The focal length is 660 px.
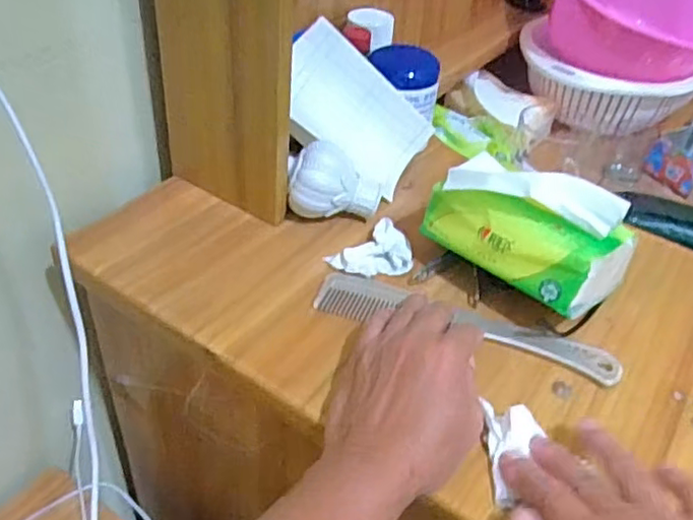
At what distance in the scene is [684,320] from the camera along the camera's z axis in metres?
0.506

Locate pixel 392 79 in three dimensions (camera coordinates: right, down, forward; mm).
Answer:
(43, -168, 612)

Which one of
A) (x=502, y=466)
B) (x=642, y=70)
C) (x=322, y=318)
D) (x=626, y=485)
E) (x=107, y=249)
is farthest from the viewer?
(x=642, y=70)

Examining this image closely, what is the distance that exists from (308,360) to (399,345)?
0.267 feet

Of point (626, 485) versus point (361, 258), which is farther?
point (361, 258)

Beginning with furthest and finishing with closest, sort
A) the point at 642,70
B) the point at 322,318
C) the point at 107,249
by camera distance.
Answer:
1. the point at 642,70
2. the point at 107,249
3. the point at 322,318

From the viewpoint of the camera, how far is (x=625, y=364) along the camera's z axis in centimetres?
46.8

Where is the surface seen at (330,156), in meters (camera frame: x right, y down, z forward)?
(-0.013, -0.085, 0.544)

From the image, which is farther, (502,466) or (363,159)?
(363,159)

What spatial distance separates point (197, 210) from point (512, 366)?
294 mm

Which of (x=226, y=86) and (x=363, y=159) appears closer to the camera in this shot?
(x=226, y=86)

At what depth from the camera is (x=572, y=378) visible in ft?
1.479

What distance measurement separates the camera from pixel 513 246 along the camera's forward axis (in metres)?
0.462

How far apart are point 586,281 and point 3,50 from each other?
17.14 inches

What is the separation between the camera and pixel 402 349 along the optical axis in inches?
15.33

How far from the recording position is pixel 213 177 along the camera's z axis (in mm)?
568

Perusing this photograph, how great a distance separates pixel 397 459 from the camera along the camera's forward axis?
350 mm

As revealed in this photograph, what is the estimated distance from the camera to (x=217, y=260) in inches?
20.77

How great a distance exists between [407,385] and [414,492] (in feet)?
0.191

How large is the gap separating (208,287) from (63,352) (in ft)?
0.712

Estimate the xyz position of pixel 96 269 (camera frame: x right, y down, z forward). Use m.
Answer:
(-0.190, 0.007, 0.499)

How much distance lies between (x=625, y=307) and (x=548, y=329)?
8.1 centimetres

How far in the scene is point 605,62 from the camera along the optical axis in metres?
0.838
